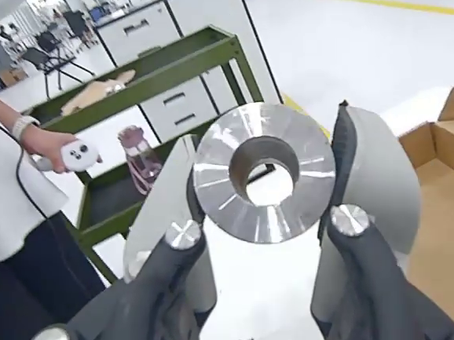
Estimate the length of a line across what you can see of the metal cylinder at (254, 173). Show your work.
Actual span ≈ 4.0 cm
Opposite edges: (193, 173), (335, 173)
Span in pixels = 335 − 193 = 142 px
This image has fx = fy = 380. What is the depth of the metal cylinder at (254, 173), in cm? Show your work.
Distance from the camera = focal length × actual span / span in pixels = 380 × 4.0 / 142 = 10.7 cm
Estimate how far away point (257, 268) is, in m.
0.545
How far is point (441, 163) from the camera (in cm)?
55.2
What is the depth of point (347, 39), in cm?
298.2
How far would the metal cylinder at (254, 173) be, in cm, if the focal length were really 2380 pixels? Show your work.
Distance from the camera = focal length × actual span / span in pixels = 2380 × 4.0 / 142 = 67.0 cm
